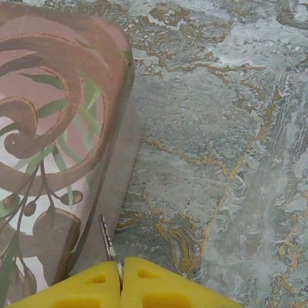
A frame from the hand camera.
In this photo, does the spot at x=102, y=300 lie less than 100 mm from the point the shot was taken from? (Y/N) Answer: Y
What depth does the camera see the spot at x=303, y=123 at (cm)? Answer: The depth is 18.0 cm.
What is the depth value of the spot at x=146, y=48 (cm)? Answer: Depth: 19.5 cm.
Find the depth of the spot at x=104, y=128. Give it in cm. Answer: I'd estimate 9.6 cm.
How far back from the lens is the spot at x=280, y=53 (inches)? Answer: Estimated at 7.5 in.
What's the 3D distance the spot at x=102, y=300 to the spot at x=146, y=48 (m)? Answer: About 0.159 m apart.
